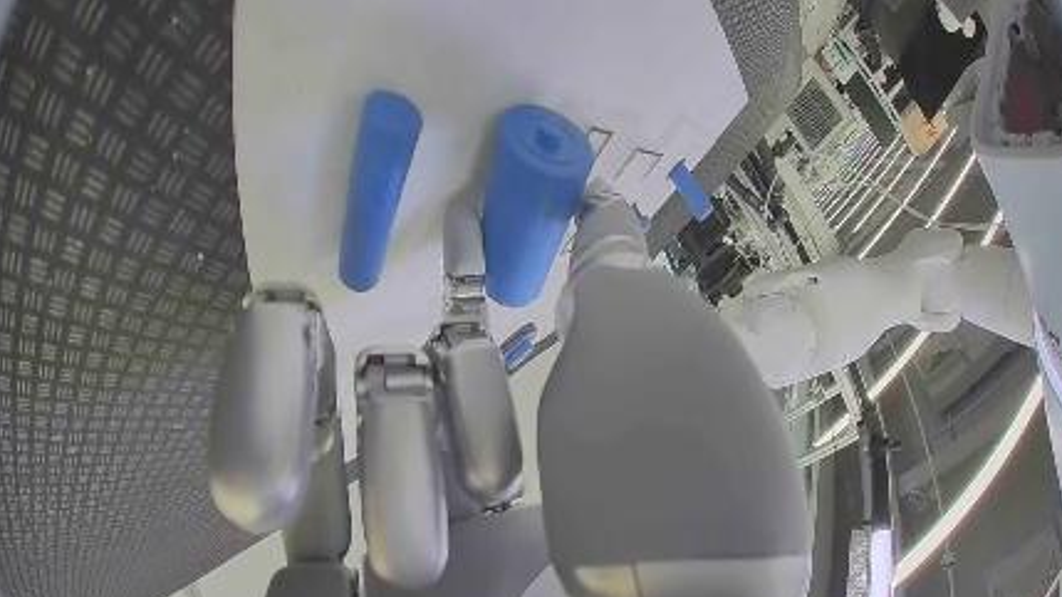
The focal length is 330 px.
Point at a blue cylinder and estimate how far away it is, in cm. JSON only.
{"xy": [389, 127], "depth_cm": 6.4}
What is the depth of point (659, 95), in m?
0.16
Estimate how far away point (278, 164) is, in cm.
6.4
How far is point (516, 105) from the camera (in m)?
0.10
